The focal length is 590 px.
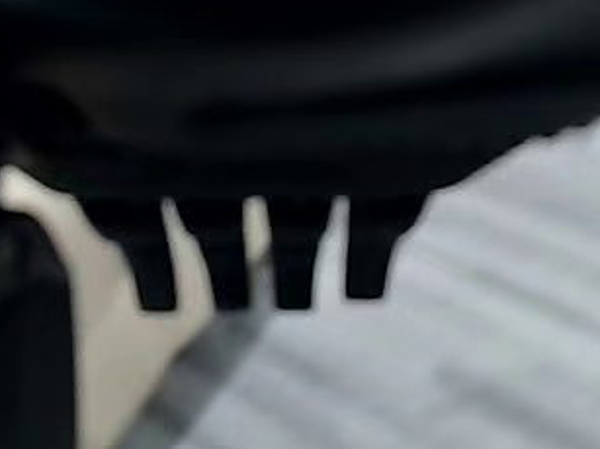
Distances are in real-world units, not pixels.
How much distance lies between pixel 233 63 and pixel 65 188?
32 millimetres

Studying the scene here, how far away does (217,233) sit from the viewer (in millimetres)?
110

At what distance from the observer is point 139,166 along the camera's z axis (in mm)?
70

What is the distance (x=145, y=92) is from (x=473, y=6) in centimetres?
3.1

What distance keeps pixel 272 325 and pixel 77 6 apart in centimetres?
64.8

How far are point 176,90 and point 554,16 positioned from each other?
0.035 metres

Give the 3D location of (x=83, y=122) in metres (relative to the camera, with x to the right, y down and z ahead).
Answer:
(-0.023, -0.010, 0.063)

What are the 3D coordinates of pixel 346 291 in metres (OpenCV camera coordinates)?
(0.011, 0.015, 0.133)

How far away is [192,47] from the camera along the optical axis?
0.177ft

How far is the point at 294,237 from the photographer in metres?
0.111

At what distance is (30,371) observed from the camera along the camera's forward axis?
7.9cm

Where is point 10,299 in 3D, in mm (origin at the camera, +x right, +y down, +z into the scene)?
(-37, 10, 74)

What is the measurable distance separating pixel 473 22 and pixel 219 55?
2.2cm

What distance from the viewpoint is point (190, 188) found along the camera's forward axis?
7.7 centimetres

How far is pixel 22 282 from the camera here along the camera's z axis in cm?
7.6

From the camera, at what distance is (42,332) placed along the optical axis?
3.20 inches

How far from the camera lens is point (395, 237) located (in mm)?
115
